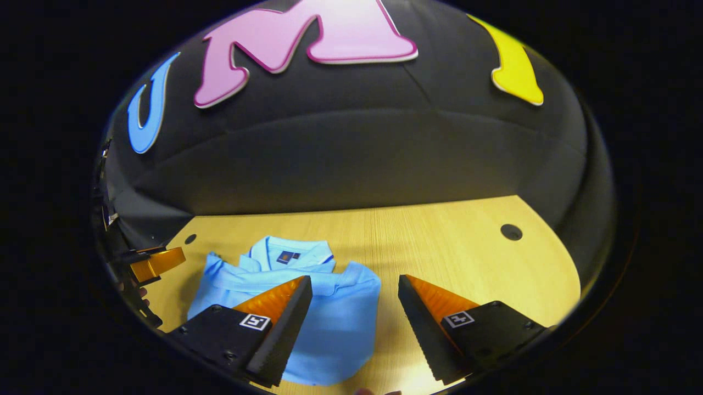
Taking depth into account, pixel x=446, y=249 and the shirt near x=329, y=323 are 22.0 centimeters apart.
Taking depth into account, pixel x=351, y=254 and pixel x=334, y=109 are 26.2 centimeters apart.
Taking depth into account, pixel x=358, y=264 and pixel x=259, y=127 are 29.7 centimeters apart.
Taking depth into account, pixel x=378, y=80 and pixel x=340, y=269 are 32.7 centimeters apart.
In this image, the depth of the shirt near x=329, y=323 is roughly 17.6 centimeters.
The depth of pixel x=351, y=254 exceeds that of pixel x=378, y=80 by 9.4 centimeters.
